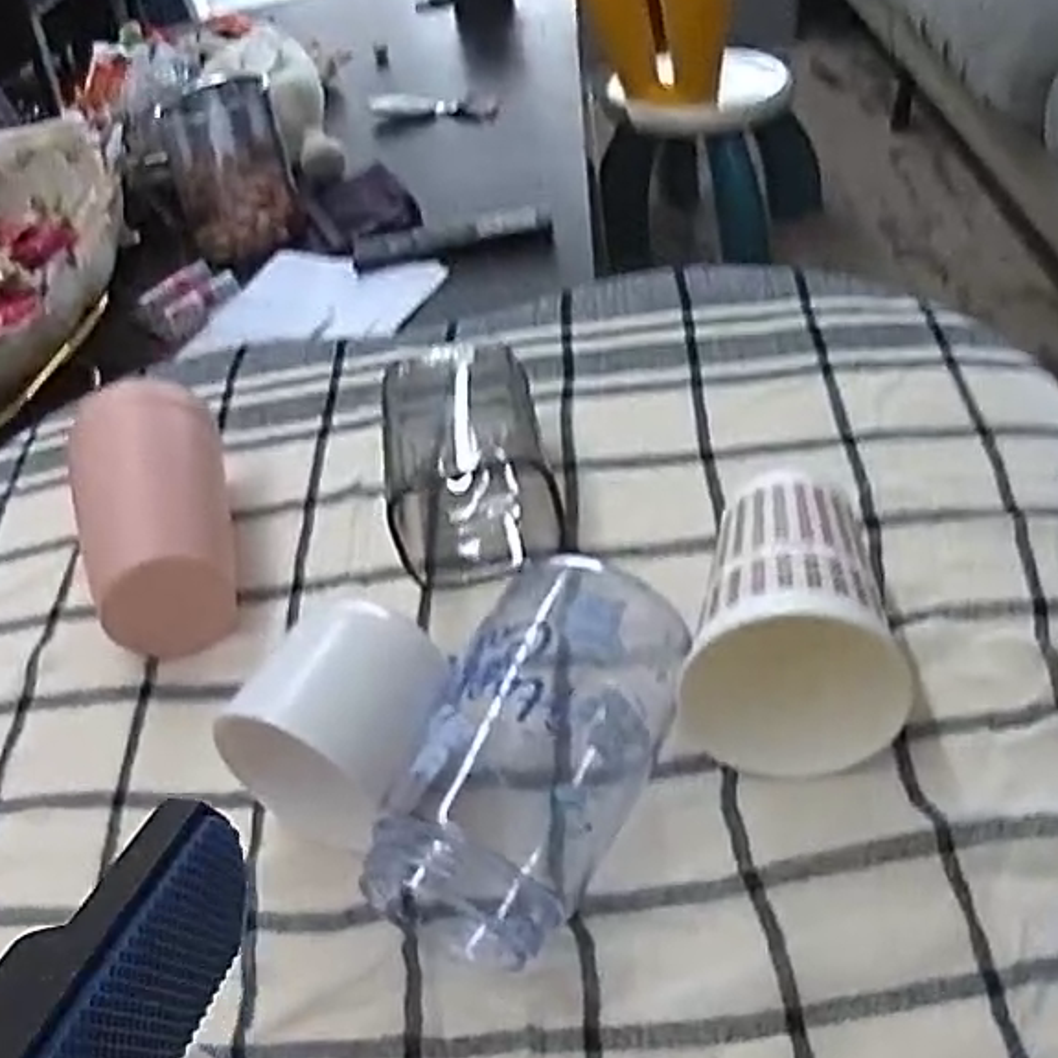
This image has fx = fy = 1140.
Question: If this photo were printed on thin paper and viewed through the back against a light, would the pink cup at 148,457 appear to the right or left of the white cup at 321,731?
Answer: right

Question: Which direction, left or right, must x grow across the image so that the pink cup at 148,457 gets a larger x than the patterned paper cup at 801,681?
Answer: left

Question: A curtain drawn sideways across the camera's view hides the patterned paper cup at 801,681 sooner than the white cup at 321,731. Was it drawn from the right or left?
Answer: right

